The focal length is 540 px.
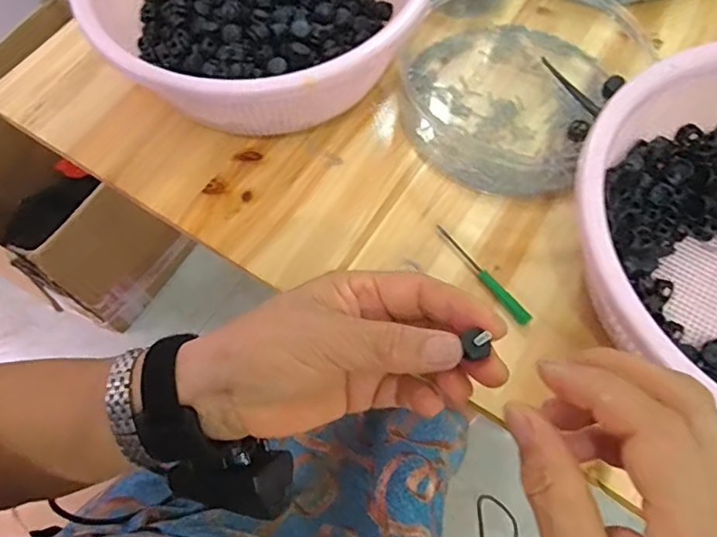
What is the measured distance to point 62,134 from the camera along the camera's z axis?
1.583ft

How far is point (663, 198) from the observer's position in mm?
415

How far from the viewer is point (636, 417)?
18.3 cm

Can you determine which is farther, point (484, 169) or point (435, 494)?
point (435, 494)

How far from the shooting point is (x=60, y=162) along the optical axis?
1261 millimetres

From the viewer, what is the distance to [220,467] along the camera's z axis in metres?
0.286

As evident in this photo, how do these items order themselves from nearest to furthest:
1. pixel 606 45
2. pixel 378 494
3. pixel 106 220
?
pixel 606 45 → pixel 378 494 → pixel 106 220

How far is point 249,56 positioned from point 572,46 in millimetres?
299

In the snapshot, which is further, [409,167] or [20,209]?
[20,209]

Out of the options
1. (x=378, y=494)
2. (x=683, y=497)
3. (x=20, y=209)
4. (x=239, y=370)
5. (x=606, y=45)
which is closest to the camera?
(x=683, y=497)

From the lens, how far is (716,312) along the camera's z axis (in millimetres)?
393

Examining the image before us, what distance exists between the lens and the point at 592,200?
324mm

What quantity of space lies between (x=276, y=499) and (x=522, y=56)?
1.410 feet

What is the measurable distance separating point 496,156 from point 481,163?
0.55 inches

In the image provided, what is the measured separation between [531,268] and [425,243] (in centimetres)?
8.2

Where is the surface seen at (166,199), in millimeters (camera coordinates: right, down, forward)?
(-161, -58, 451)

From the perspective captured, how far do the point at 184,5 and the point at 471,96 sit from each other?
10.32 inches

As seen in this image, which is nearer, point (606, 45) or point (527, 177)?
point (527, 177)

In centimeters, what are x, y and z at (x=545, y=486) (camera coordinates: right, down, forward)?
(6.6, 7.7, 19.4)

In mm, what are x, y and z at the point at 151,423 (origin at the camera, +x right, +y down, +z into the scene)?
(-103, 77, 268)

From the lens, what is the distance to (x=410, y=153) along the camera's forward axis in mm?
464

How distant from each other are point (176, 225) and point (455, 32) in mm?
315

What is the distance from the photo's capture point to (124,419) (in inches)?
10.49
